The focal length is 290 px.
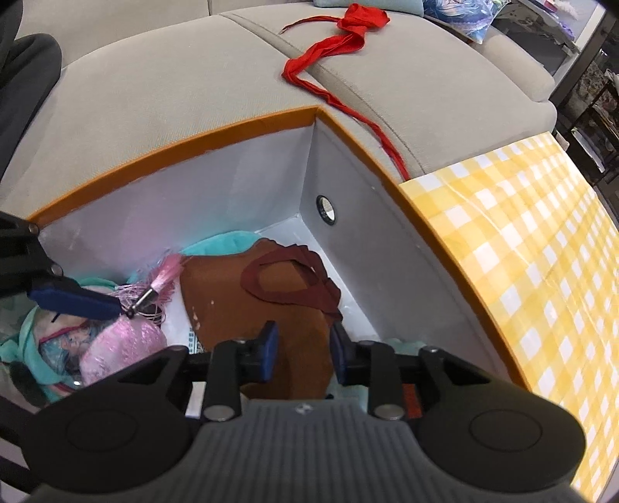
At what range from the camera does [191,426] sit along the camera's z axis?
5.1cm

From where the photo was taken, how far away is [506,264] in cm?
27.1

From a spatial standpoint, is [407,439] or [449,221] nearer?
[407,439]

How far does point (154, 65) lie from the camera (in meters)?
0.330

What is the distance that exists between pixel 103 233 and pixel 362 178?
0.156m

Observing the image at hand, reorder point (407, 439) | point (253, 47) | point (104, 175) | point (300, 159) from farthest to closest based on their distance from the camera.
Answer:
point (253, 47)
point (300, 159)
point (104, 175)
point (407, 439)

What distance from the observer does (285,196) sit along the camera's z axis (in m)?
0.225

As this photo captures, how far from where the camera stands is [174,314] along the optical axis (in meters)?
0.187

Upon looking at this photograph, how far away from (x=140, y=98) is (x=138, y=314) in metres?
0.298

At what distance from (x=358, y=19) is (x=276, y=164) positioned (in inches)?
18.63

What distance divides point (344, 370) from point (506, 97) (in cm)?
75.7

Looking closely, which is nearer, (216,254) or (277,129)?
(277,129)

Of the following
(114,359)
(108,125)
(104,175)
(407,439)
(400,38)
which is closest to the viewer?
(407,439)

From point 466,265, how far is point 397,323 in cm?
13.2

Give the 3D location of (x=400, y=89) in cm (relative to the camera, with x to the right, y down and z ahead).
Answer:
(14.7, -26.6, 37.2)

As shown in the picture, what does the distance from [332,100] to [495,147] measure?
280 mm

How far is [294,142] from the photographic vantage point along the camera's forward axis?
0.584 feet

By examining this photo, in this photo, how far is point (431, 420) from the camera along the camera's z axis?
0.051 metres

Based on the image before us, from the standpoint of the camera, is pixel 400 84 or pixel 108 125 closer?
pixel 108 125

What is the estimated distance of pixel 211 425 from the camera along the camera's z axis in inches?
2.01

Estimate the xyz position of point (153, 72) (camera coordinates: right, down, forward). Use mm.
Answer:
(-226, -283, 320)

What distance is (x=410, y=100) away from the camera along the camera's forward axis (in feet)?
1.202

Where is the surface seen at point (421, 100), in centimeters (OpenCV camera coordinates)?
(18.1, -25.0, 37.3)
